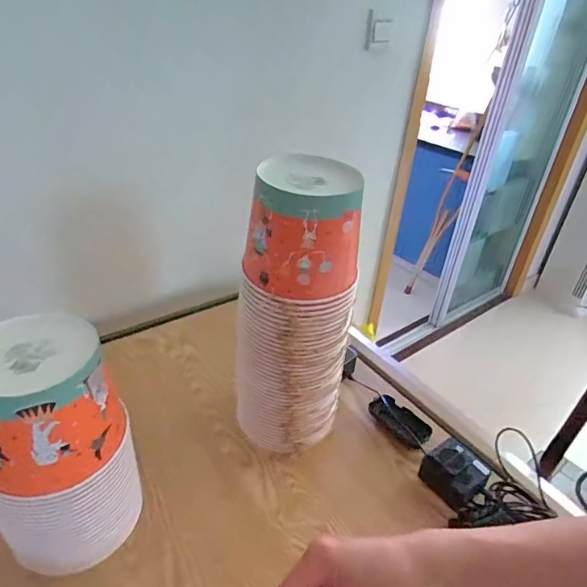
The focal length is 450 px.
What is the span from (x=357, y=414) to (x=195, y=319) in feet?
1.24

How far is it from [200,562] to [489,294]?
7.696 ft

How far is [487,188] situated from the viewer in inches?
83.06

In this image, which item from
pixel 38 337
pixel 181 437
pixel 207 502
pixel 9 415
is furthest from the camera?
pixel 181 437

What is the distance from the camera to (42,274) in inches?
32.82

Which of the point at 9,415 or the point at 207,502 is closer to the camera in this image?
the point at 9,415

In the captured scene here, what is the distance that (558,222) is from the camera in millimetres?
2463

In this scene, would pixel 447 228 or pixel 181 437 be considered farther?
pixel 447 228

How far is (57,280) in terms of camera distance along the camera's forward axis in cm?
84.6

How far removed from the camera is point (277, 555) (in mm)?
591

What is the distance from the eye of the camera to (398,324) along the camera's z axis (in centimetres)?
269.6

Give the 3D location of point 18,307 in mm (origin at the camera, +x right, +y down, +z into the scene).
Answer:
(-515, 26, 851)

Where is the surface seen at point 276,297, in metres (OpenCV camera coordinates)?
(-0.021, 0.004, 0.562)

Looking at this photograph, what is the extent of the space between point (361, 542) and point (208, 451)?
1.296 feet

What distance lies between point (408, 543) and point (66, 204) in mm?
712

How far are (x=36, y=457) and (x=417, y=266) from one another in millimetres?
2403

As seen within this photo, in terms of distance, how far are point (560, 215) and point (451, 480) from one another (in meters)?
2.27

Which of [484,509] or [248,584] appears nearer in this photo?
[248,584]

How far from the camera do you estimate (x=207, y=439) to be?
0.72 m

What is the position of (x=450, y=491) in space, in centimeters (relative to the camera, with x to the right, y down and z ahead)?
(22.8, 28.8, 66.1)

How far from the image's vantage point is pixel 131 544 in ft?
1.89

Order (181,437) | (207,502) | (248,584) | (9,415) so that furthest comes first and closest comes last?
(181,437) > (207,502) > (248,584) > (9,415)

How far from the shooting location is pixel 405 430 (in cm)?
76.1
